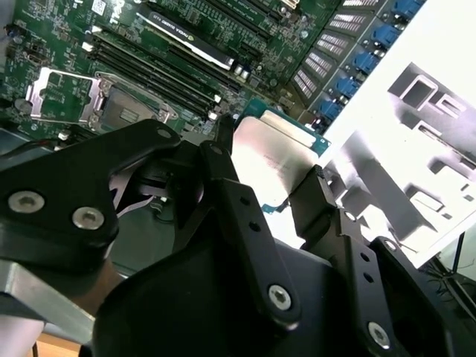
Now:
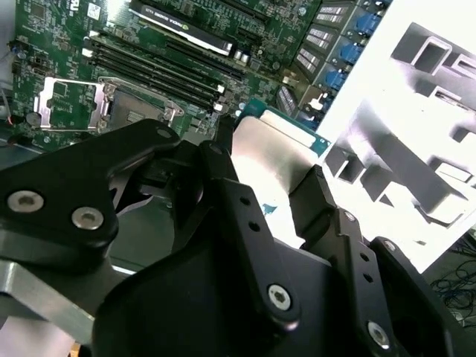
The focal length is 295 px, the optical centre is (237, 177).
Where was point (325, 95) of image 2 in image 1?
[318, 121]
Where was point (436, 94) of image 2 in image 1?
[420, 128]
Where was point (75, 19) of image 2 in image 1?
[78, 12]
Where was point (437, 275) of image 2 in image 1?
hidden
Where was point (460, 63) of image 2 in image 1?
[443, 102]
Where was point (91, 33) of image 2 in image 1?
[94, 28]
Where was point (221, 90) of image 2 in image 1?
[217, 100]
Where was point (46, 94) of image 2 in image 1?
[40, 84]
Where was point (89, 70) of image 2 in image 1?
[87, 63]
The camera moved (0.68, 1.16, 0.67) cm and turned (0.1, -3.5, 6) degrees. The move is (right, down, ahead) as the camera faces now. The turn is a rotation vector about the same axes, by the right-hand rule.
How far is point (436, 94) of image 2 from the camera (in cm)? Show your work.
In image 1: (420, 128)
Lens distortion: small
Without the rotation = (420, 128) rotated by (-0.1, 3.5, -6) degrees = (439, 106)
Parallax in y = 106 - 94 = 12 px
Pixels from centre = 106 - 177 = -71 px
Depth = (focal length * move down - pixels from centre * move ahead) / parallax = (295 * 1.16 - (-71) * 0.67) / 12 = (342.2 - (-47.57)) / 12 = 389.77 / 12 = 32.5 cm
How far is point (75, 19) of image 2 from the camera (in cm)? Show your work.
In image 1: (78, 12)
Lens distortion: small
Without the rotation = (78, 12) rotated by (-0.1, 3.5, -6) degrees = (85, 34)
Parallax in y = 34 - 19 = 15 px
Pixels from centre = 34 - 177 = -143 px
Depth = (focal length * move down - pixels from centre * move ahead) / parallax = (295 * 1.16 - (-143) * 0.67) / 15 = (342.2 - (-95.81)) / 15 = 438.01 / 15 = 29.2 cm
